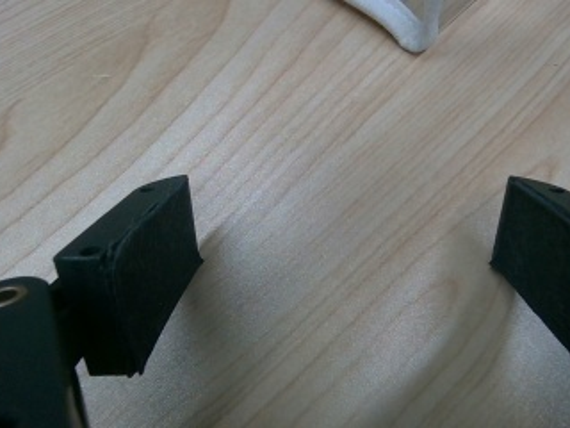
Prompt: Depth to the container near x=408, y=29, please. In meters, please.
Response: 0.131 m

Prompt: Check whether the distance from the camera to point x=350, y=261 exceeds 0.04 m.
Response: Yes

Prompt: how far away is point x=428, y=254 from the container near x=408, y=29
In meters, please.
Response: 0.081 m

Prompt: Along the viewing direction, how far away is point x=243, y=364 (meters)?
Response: 0.095 m

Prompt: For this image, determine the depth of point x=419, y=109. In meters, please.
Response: 0.123 m

